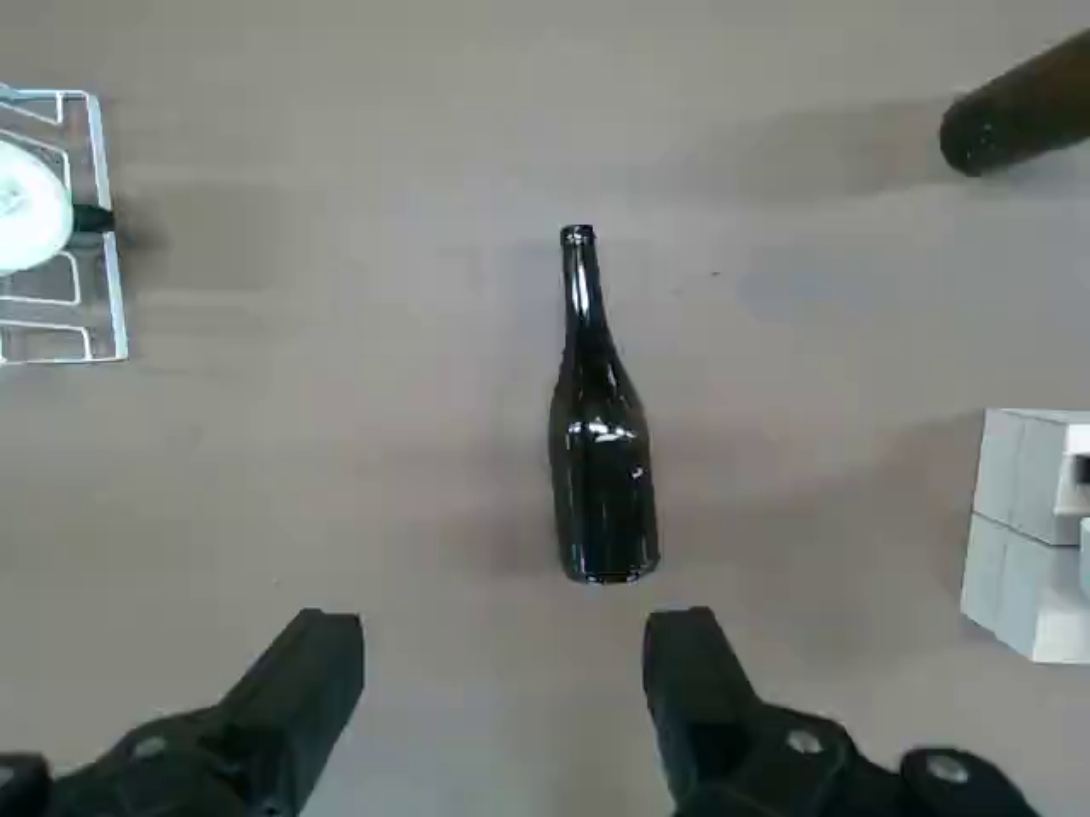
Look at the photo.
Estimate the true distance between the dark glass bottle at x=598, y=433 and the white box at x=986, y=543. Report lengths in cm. about 37.9 centimeters
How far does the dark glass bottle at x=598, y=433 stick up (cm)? about 8.1 centimeters
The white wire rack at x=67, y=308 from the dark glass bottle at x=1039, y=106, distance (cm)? about 79.7 centimeters
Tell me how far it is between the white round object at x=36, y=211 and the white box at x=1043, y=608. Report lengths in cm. about 82.6 centimeters
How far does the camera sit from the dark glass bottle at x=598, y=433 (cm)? about 52.9 centimeters
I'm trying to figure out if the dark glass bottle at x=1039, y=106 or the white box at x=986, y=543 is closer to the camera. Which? the dark glass bottle
